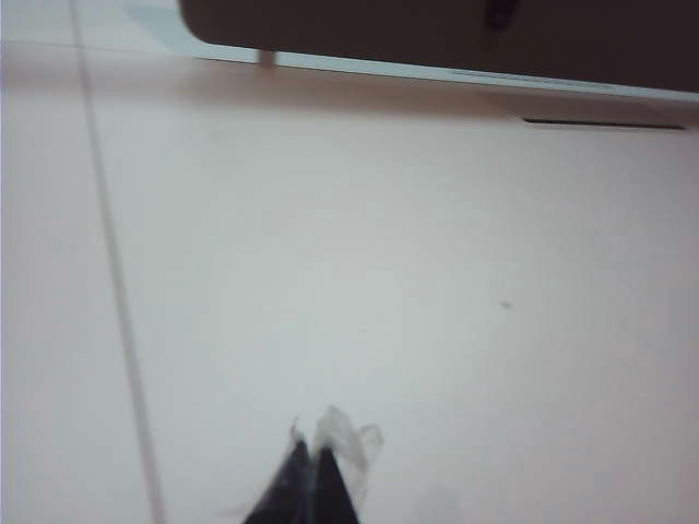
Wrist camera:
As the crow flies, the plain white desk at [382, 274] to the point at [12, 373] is 0.210 metres.
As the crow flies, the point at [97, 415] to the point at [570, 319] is 0.292 metres.
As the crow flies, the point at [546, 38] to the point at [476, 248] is 0.518 metres.
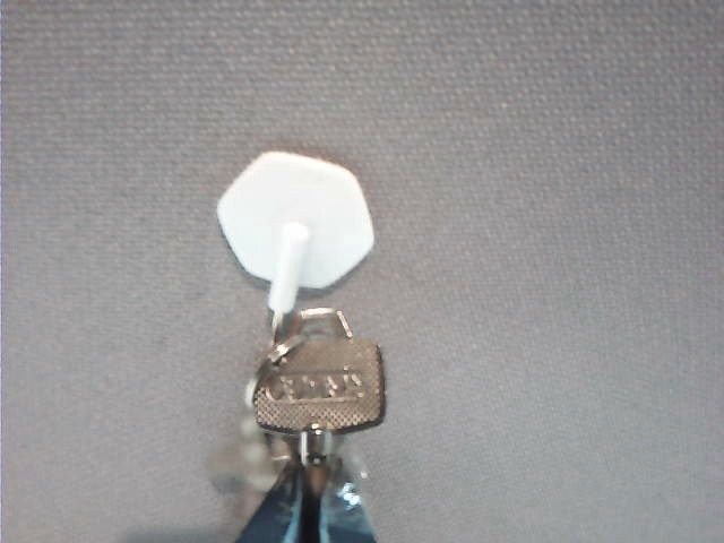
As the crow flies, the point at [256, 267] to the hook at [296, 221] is 0.016 metres.
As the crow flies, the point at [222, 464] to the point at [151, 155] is 0.098 metres.
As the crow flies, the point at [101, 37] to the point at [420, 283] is 0.077 metres.
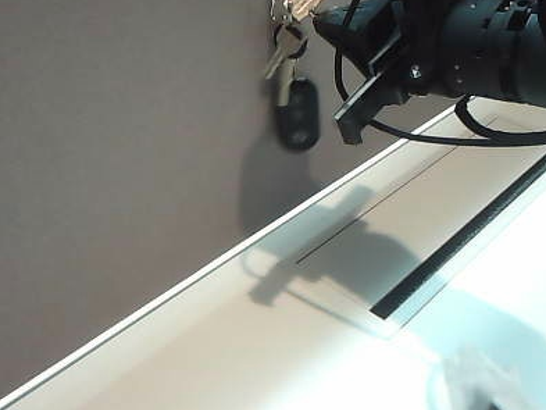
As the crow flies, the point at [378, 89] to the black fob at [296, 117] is 0.163 metres.
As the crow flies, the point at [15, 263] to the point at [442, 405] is 0.291 metres.
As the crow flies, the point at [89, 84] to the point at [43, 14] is 0.050 metres.
